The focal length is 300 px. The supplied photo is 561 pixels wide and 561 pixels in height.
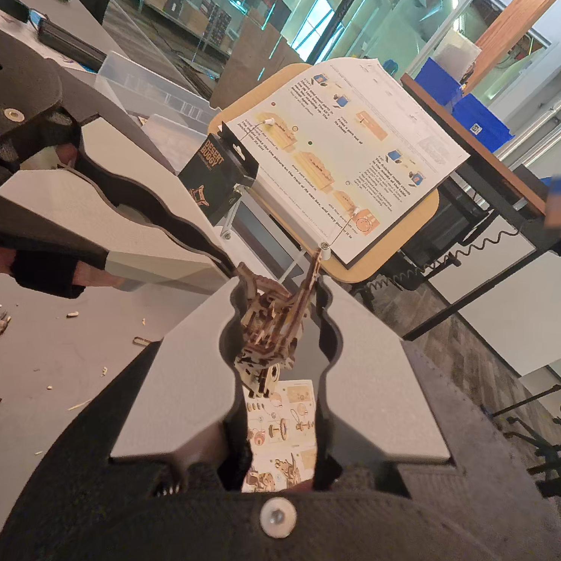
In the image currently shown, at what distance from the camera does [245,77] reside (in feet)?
11.04

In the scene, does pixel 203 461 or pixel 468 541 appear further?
pixel 203 461

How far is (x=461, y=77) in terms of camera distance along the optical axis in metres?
1.46

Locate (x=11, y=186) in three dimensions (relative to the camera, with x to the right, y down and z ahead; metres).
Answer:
(-0.099, -0.034, 0.116)

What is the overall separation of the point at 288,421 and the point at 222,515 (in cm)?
37.6

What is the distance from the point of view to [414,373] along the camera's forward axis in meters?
0.08

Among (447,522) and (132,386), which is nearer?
(447,522)

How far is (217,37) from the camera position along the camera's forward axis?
502.3 centimetres

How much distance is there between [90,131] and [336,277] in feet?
1.15

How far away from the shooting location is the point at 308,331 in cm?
58.5

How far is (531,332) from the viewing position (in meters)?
3.89

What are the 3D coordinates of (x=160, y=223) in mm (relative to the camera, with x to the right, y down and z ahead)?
(-60, -27, 155)

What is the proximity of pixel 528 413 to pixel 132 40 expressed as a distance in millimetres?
5895

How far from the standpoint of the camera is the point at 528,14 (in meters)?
2.10

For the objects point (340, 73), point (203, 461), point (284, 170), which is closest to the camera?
point (203, 461)

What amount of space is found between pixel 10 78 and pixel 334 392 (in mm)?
172

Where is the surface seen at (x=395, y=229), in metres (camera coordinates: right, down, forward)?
(0.177, -0.075, 0.473)

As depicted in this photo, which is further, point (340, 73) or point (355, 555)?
point (340, 73)

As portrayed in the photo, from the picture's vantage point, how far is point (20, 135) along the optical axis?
0.419 ft

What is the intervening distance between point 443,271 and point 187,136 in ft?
14.10

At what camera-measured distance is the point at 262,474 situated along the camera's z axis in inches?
12.71

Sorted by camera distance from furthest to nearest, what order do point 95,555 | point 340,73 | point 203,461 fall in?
point 340,73 > point 203,461 > point 95,555

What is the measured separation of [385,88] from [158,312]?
1.870ft
